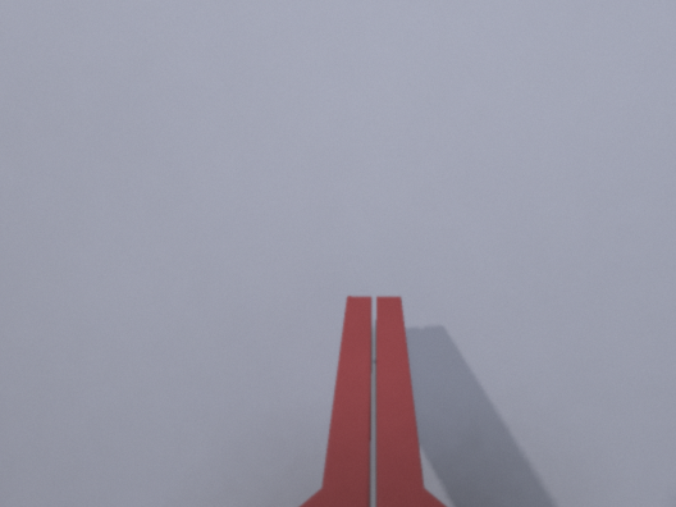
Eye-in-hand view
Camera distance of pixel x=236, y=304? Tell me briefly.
Pixel x=236, y=304 is at a depth of 14.3 cm.
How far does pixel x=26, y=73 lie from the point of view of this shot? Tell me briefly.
From where the picture was taken, pixel x=26, y=73 is about 15.0 cm away.
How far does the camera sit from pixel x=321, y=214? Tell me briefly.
The distance from the camera to pixel x=321, y=214 is 13.4 cm.
